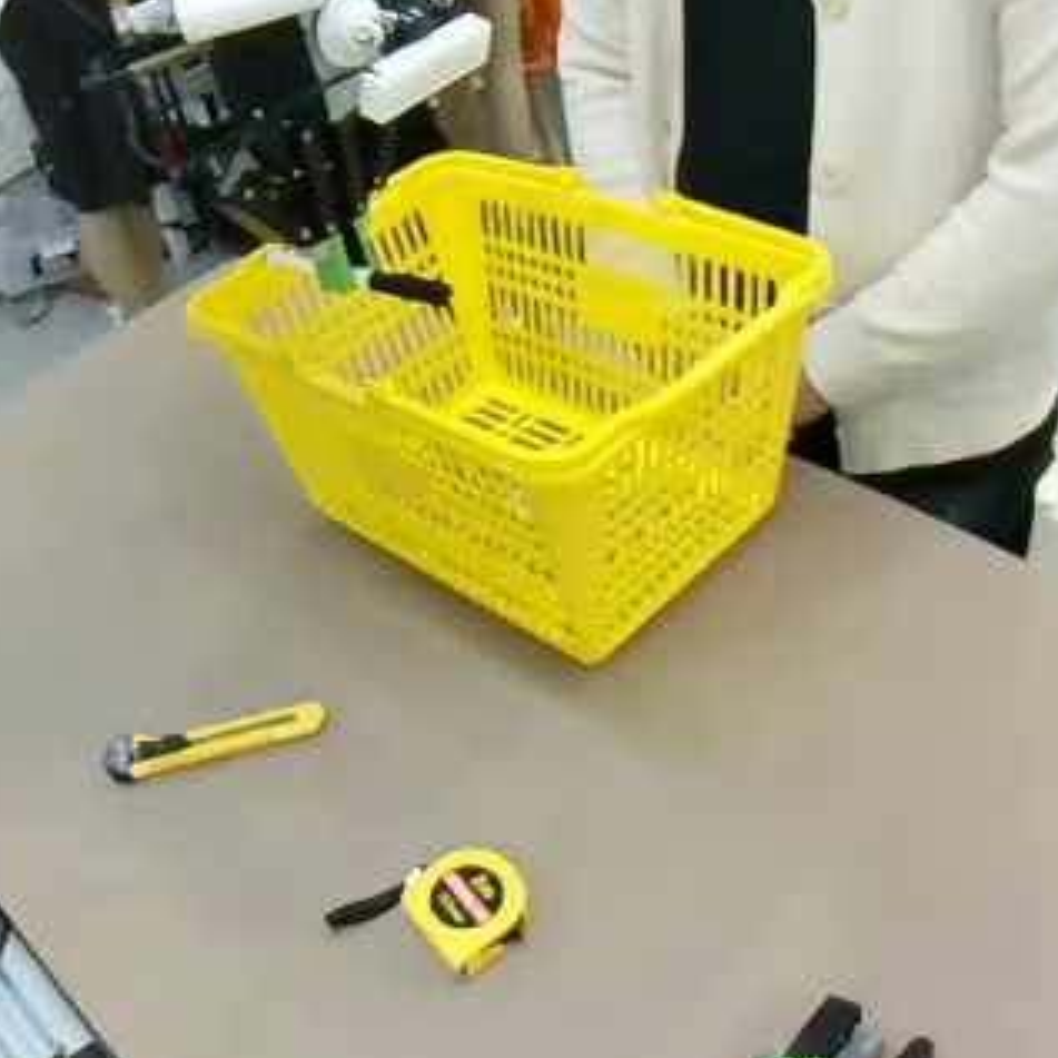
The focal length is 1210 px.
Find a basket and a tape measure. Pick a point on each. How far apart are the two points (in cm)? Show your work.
Basket: at (559, 505), depth ~ 59.2 cm
Tape measure: at (462, 899), depth ~ 61.7 cm
Difference in the image plane ~ 20.5 cm
Depth difference = 61.7 - 59.2 = 2.5 cm
Straight-line distance = sqrt(difference in the image plane**2 + depth difference**2) = sqrt(20.5**2 + 2.5**2) = 20.7 cm
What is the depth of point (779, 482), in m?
0.74
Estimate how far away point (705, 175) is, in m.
0.83
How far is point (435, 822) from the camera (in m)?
0.68
